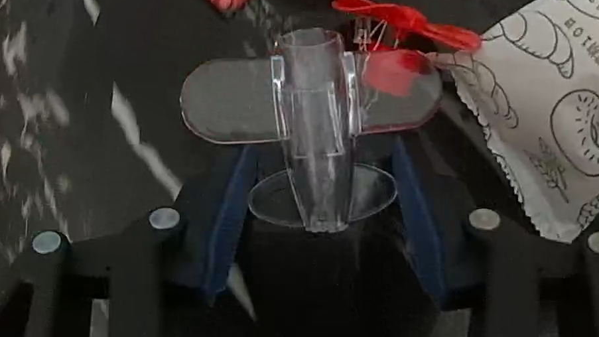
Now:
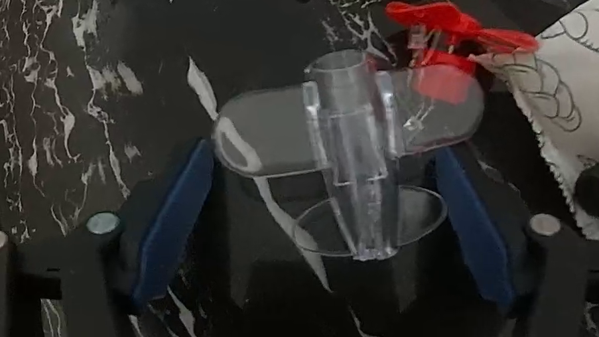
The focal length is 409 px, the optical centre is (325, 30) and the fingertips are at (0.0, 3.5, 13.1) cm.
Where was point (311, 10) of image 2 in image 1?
[232, 31]
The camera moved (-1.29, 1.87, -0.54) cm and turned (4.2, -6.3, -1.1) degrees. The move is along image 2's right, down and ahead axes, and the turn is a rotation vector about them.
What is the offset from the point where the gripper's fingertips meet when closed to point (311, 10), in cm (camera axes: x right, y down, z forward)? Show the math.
Same point in image 1: (232, 31)
Lens distortion: small
Corrected for the turn = (232, 31) rotated by (-4.2, 6.3, 1.1) degrees = (278, 59)
Disparity in y = 59 − 10 = 49 px
Pixels from centre = 59 − 30 = 29 px
Depth = (focal length × move down − pixels from centre × move ahead) ÷ disparity = (409 × 1.87 − 29 × (-0.54)) ÷ 49 = (764.83 − (-15.66)) ÷ 49 = 780.49 ÷ 49 = 15.9 cm
Right of the camera = (x − centre x) × depth ÷ focal length = (311 − 325) × 15.9 ÷ 409 = -0.5 cm
Down from the camera = (y − centre y) × depth ÷ focal length = (10 − 30) × 15.9 ÷ 409 = -0.8 cm
From the fingertips = (right, down, depth) − fingertips = (-0.5, -0.8, 15.9) − (0.0, 3.5, 13.1) = (-0.5, -4.3, 2.8) cm
Between the fingers? no
